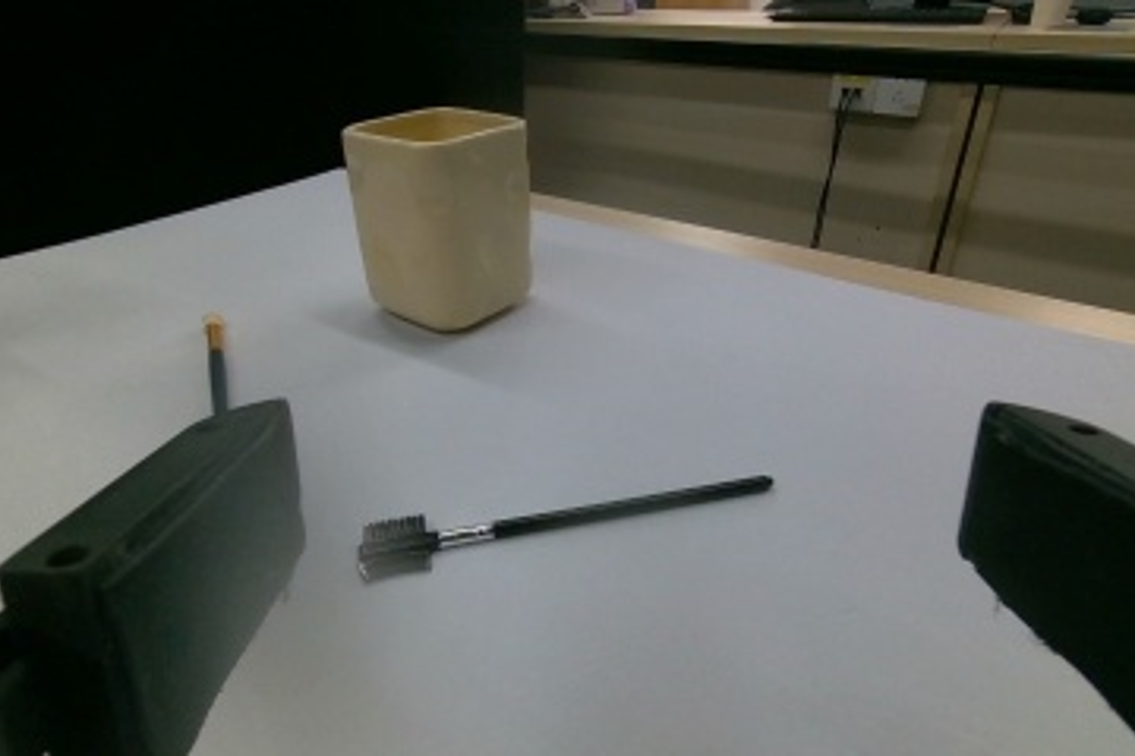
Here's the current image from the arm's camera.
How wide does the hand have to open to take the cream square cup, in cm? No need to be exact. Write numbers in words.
ten centimetres

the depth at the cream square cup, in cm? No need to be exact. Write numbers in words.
thirty-six centimetres

